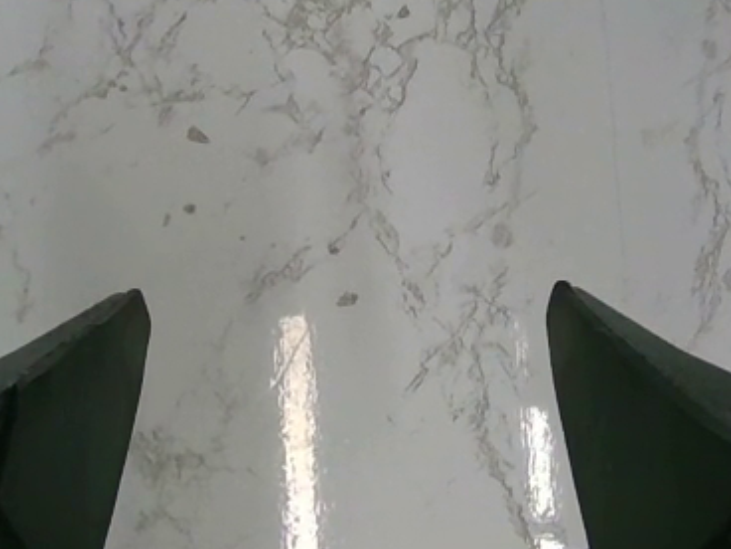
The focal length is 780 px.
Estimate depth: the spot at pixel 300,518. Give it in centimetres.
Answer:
36.6
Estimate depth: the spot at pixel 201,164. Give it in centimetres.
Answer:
35.1
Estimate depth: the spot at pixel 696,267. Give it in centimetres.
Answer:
46.1
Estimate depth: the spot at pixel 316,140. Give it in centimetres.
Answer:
37.3
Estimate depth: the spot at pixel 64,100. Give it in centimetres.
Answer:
32.9
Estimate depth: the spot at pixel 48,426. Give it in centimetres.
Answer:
10.3
